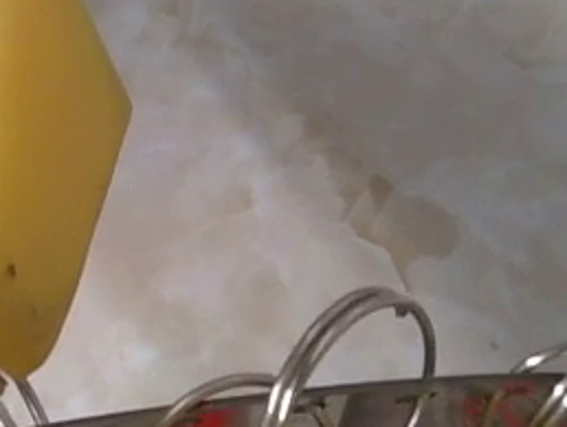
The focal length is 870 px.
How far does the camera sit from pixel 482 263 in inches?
10.89

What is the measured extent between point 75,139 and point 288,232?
227 mm

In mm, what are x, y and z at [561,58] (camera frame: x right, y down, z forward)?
(96, -54, 313)

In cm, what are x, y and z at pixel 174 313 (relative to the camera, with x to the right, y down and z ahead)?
(-3.7, 3.3, 28.9)

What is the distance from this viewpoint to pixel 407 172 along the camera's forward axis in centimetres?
30.0

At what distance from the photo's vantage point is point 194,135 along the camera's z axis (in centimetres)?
32.9

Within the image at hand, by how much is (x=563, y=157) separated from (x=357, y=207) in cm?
6.8

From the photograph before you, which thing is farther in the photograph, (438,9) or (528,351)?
(438,9)

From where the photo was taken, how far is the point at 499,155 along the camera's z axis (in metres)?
0.297

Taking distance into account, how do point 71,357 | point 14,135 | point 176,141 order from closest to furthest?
point 14,135, point 71,357, point 176,141

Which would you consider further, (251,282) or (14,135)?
(251,282)

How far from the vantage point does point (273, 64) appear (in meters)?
0.339

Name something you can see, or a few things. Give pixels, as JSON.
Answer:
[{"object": "keyring", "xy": [414, 397]}]

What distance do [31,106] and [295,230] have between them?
235 mm

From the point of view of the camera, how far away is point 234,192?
31.0 centimetres

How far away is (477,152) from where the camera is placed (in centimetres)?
29.9

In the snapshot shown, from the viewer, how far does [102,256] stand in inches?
12.08
